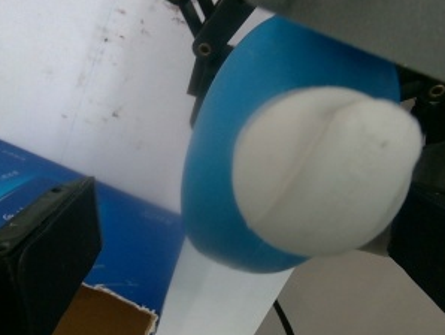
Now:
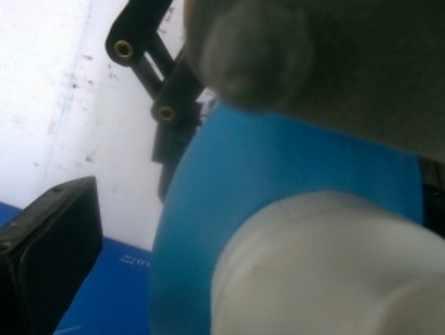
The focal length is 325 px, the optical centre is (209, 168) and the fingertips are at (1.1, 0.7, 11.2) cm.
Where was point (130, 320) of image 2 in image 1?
[151, 266]
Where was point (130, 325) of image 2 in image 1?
[151, 270]
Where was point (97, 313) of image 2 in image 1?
[120, 256]
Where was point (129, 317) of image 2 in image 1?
[149, 264]
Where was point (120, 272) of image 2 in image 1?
[141, 225]
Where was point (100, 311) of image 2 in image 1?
[123, 255]
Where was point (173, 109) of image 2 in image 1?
[210, 47]
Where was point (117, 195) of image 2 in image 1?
[140, 151]
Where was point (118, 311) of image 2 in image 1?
[139, 257]
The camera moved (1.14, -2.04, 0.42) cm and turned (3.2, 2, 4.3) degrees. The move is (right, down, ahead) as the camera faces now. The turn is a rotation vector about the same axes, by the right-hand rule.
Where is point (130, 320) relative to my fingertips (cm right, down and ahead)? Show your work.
In image 1: (151, 266)
Lens distortion: small
With the camera's turn undone = (151, 266) rotated by (-3.2, -2, -4.3) degrees = (146, 292)
Shift in y = 292 - 320 = -28 px
Pixels from centre = 292 - 168 = 124 px
Depth = (focal length * move down - pixels from centre * move ahead) / shift = (325 * (-2.04) - 124 * 0.42) / (-28) = (-663 - 52.08) / (-28) = -715.08 / (-28) = 25.5 cm
Right of the camera = (x - centre x) * depth / focal length = (130 - 209) * 25.5 / 325 = -6.2 cm
Down from the camera = (y - centre y) * depth / focal length = (320 - 168) * 25.5 / 325 = 11.9 cm
Offset = (right, down, depth) - fingertips = (-6.2, 11.9, 25.5) - (1.1, 0.7, 11.2) = (-7.3, 11.2, 14.3) cm
Would the fingertips close on that exact spot? no
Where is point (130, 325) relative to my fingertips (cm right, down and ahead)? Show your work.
In image 1: (151, 270)
Lens distortion: small
With the camera's turn undone = (151, 270) rotated by (-3.2, -2, -4.3) degrees = (147, 296)
Shift in y = 296 - 325 = -29 px
Pixels from centre = 296 - 168 = 128 px
Depth = (focal length * move down - pixels from centre * move ahead) / shift = (325 * (-2.04) - 128 * 0.42) / (-29) = (-663 - 53.76) / (-29) = -716.76 / (-29) = 24.7 cm
Right of the camera = (x - centre x) * depth / focal length = (130 - 209) * 24.7 / 325 = -6.0 cm
Down from the camera = (y - centre y) * depth / focal length = (325 - 168) * 24.7 / 325 = 11.9 cm
Offset = (right, down, depth) - fingertips = (-6.0, 11.9, 24.7) - (1.1, 0.7, 11.2) = (-7.1, 11.2, 13.5) cm
Would the fingertips close on that exact spot? no
